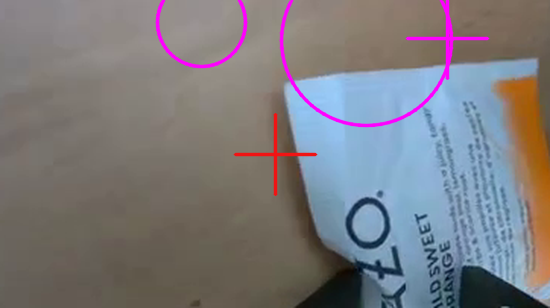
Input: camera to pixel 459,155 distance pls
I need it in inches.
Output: The depth is 3.7 in.
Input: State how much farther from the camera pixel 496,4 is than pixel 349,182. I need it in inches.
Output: Close to 1.0 in.
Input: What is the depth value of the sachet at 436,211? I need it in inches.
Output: About 3.6 in from the camera.
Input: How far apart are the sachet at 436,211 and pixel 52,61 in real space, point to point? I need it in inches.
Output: Best guess: 2.7 in.
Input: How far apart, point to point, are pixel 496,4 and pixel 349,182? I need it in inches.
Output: About 2.4 in apart.
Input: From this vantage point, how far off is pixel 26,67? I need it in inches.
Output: Depth: 2.8 in.
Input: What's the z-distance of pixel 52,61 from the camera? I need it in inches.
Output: Depth: 2.8 in.
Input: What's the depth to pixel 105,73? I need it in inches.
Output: Approximately 2.9 in.
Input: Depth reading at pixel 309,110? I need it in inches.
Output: Its depth is about 3.3 in.
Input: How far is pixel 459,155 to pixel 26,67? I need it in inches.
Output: ~2.9 in
